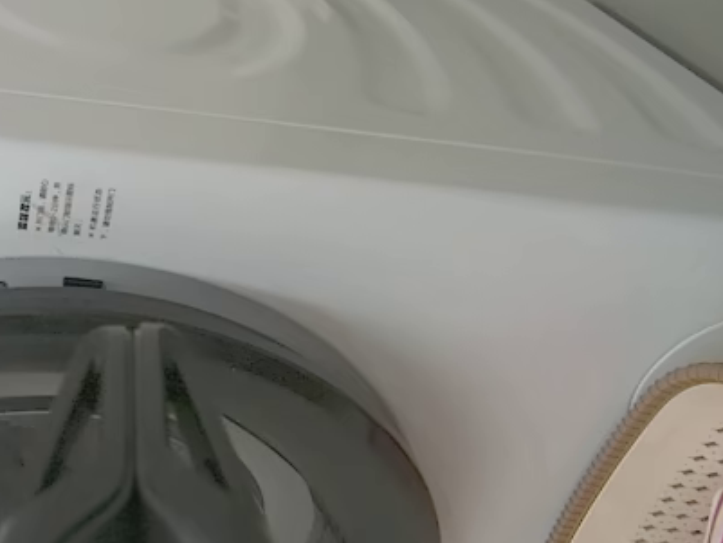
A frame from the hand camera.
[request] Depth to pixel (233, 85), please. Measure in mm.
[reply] approx. 517 mm
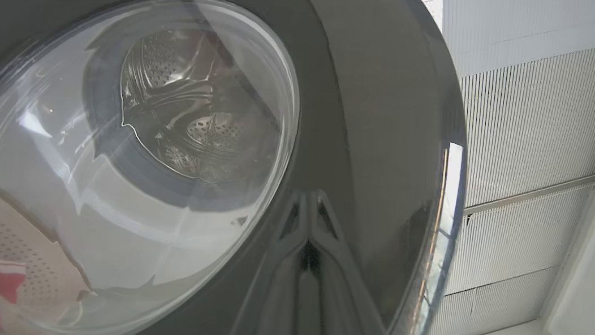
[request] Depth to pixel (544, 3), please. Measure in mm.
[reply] approx. 1216 mm
